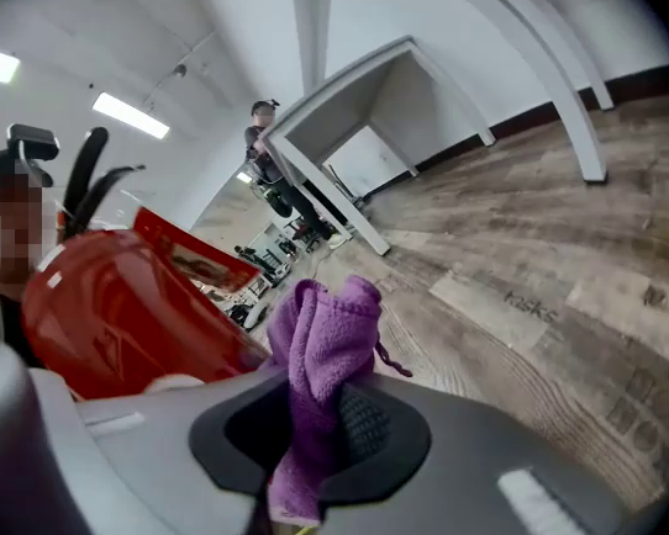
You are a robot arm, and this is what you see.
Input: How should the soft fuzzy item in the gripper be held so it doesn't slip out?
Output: Grip a thick fold firmly
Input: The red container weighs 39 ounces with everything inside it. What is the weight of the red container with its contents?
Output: 39 ounces
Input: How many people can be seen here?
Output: Two people
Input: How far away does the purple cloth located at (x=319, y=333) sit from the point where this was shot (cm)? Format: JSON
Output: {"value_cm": 8.7}
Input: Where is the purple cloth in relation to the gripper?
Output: The purple cloth is in the dark opening of the grey gripper.
